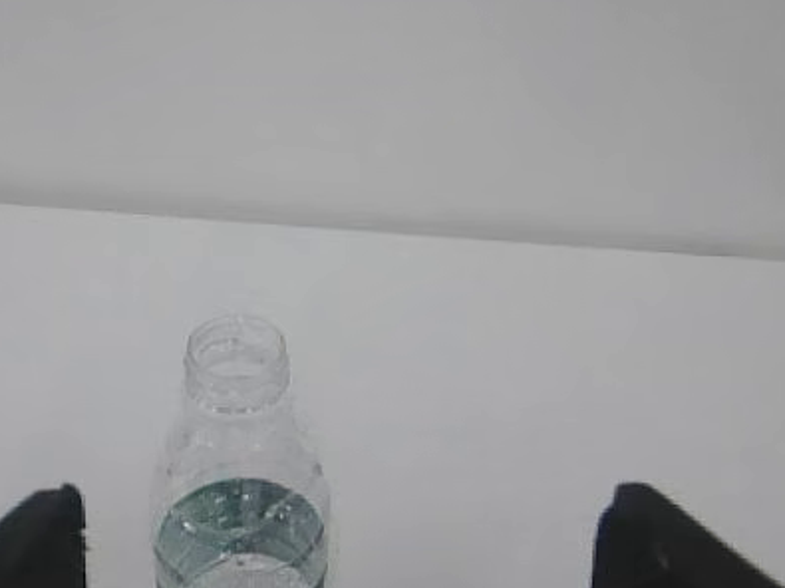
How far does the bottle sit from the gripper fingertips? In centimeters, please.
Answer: around 18.6 centimetres
